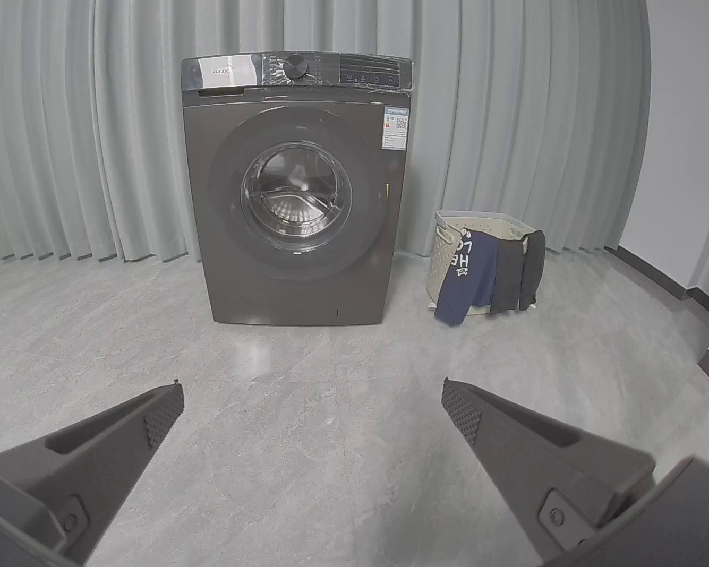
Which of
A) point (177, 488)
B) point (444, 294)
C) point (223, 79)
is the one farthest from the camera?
point (444, 294)

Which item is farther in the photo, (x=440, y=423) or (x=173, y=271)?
(x=173, y=271)

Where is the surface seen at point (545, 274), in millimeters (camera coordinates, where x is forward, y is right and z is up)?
(1474, 1113, 24)

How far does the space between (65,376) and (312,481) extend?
2.658ft

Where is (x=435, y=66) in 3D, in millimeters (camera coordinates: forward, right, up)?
(1025, 408, 965)

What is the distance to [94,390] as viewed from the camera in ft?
1.88

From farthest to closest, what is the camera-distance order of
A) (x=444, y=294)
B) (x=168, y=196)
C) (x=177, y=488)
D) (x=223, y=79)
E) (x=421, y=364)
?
(x=168, y=196) → (x=444, y=294) → (x=421, y=364) → (x=223, y=79) → (x=177, y=488)

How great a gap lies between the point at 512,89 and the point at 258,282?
1.49 meters

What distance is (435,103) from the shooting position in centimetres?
111.1

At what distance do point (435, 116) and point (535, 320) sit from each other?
1.01 m

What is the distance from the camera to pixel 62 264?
1.05 m

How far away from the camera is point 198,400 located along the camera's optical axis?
2.135 ft

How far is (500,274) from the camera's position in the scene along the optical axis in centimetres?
92.8

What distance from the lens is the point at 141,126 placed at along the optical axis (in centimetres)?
85.0

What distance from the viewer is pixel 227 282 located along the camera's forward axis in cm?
81.0

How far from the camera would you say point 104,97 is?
72.3 cm

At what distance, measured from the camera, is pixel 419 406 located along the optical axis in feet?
2.43

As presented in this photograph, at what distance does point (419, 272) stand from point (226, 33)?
1395mm

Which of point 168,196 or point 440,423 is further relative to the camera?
point 168,196

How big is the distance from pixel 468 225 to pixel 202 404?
1.17 metres

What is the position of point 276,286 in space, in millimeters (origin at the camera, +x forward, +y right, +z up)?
(844, -242, -14)

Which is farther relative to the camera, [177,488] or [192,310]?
[192,310]

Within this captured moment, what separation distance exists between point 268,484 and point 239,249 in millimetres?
602
